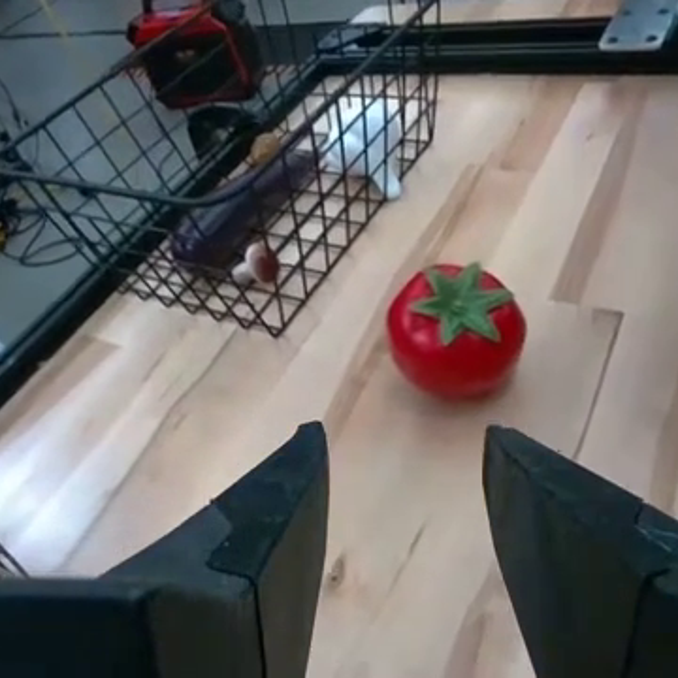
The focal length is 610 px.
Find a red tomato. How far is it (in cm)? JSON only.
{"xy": [456, 330], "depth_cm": 28.7}
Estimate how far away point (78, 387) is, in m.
0.411
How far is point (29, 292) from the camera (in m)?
2.074
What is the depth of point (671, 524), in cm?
6.9
